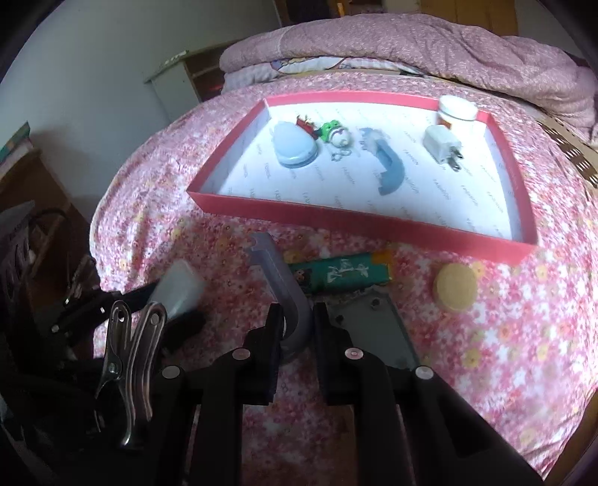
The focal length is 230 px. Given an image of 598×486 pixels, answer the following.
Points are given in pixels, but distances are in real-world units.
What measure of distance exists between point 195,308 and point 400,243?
0.15 metres

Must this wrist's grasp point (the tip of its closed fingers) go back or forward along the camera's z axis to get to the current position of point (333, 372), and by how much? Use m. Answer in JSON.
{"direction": "back", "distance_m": 0.057}

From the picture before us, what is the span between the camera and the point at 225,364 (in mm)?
71

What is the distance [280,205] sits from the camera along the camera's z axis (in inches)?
5.98

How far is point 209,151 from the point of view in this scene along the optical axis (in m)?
0.28

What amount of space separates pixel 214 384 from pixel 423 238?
136 mm

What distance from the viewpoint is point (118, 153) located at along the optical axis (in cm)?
99.1

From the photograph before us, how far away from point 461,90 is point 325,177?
466 millimetres

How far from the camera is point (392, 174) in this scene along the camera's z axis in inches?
6.11

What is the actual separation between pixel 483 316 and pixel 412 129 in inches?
7.55

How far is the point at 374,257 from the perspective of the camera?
140 mm

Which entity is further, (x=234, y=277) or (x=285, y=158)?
(x=285, y=158)

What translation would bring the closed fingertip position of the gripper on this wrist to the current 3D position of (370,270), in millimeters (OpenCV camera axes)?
(42, -25, 7)

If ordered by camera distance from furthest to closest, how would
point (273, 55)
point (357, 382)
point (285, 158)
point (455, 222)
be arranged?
point (273, 55), point (285, 158), point (455, 222), point (357, 382)

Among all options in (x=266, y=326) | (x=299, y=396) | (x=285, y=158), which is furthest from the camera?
(x=285, y=158)

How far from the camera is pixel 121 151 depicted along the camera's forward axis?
1.00m

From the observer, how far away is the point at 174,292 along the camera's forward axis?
0.451 ft

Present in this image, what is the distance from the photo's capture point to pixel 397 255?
5.73 inches

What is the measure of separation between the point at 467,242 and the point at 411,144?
122mm

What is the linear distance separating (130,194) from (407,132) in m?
0.40

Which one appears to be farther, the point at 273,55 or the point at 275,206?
the point at 273,55

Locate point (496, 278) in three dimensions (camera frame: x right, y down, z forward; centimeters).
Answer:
(13.7, 1.9, 11.6)

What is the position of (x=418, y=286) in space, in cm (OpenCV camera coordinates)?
(7.6, 2.3, 13.3)

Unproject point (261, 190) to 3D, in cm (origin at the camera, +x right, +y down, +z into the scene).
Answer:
(-3.6, -5.5, 20.3)

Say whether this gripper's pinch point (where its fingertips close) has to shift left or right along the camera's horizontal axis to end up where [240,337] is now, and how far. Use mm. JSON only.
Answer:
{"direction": "left", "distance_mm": 42}

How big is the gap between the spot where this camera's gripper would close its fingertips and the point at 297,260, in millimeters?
46

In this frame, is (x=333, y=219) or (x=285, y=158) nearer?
(x=333, y=219)
